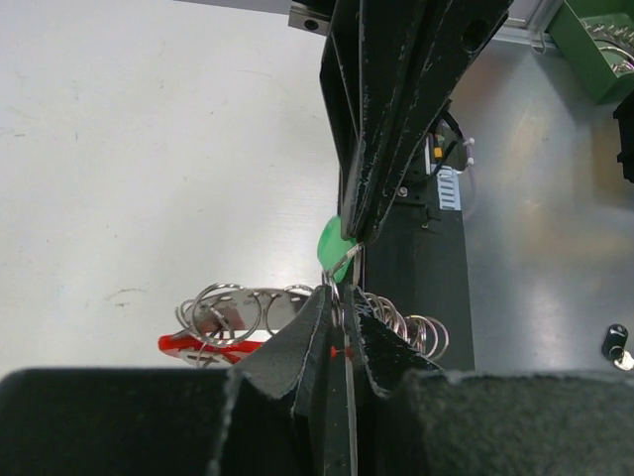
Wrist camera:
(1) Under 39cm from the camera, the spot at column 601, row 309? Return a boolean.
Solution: False
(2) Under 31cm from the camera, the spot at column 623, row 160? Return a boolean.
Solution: False
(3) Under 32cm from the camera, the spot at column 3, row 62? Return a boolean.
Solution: False
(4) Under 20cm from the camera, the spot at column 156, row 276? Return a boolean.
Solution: False
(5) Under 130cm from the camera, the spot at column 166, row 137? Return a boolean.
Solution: True
